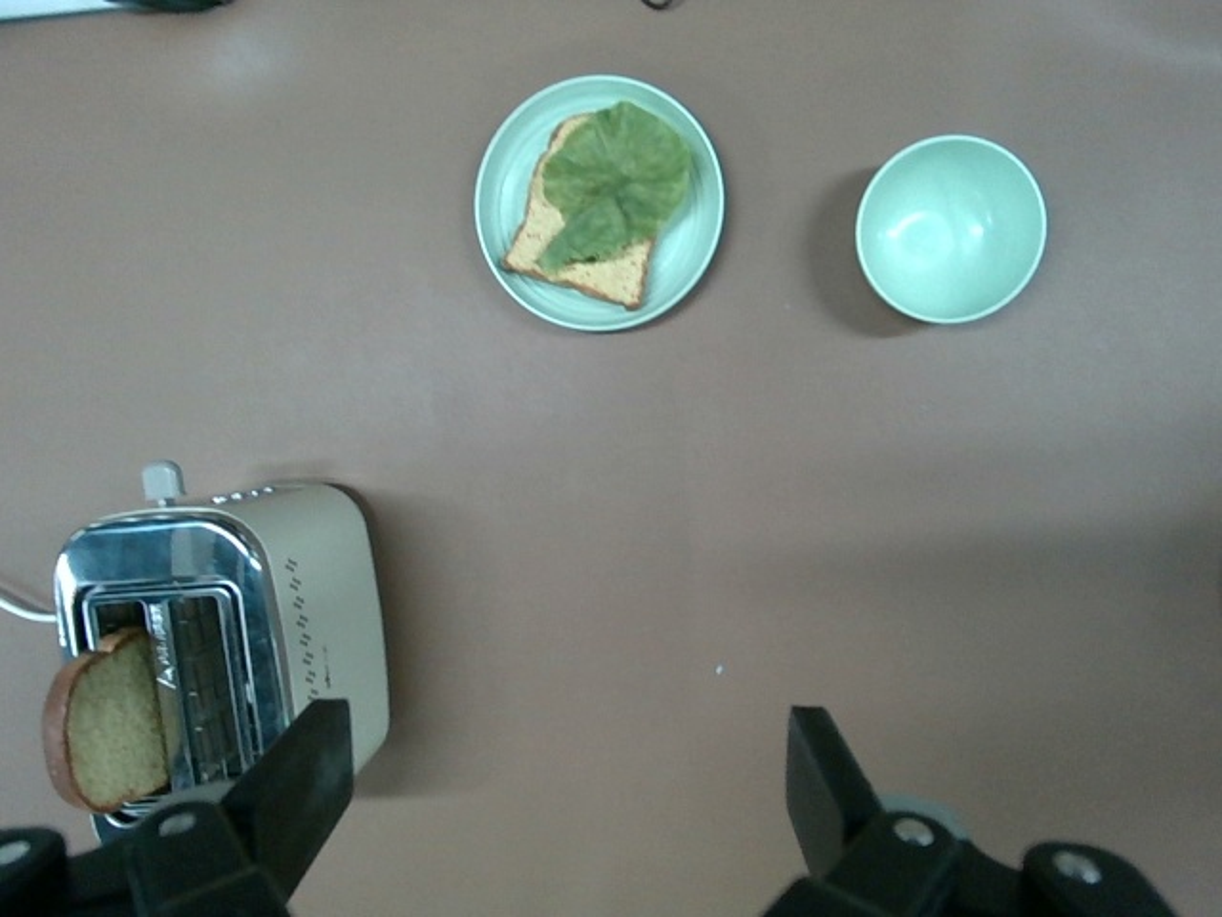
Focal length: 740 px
Name the smaller of the two real objects: the blue plate at (684, 247) or the bread slice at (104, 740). Answer in JSON.
Answer:
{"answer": "bread slice"}
Which side of the blue plate at (684, 247) is the bread slice on in the image, left or right? Answer in JSON.
Answer:
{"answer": "left"}
The bread slice won't move. To reach it, does the blue plate at (684, 247) go up or down in the image? Answer in JSON.
Answer:
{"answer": "down"}
